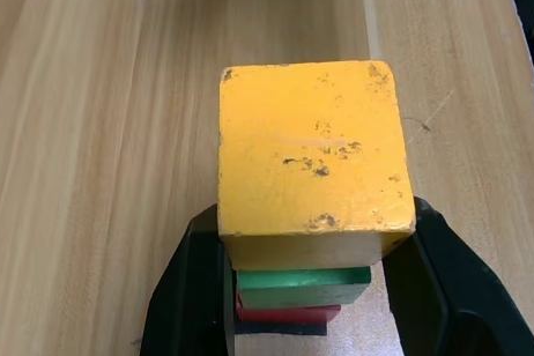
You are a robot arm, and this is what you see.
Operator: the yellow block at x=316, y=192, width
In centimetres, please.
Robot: Around 3.9 cm
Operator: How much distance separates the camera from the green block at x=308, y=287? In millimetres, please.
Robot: Around 121 mm
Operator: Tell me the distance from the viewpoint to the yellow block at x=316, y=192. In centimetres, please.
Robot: Around 9.4 cm
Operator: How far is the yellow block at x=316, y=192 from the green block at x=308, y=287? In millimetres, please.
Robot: Around 37 mm
